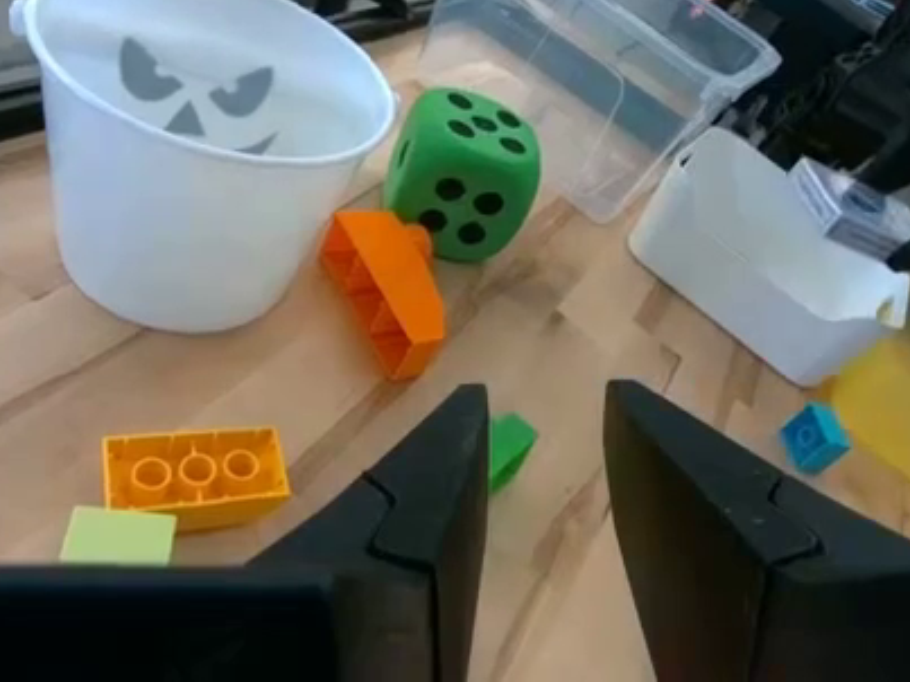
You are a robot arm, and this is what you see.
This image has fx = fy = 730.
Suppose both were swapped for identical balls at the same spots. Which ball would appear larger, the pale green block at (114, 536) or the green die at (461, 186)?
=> the pale green block
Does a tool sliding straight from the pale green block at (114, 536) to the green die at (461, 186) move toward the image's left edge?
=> no
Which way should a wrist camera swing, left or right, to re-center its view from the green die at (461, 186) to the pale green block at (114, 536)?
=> left
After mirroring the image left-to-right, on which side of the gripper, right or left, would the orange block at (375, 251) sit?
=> right
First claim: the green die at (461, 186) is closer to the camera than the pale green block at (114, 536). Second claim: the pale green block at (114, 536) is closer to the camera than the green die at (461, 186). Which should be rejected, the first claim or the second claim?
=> the first claim
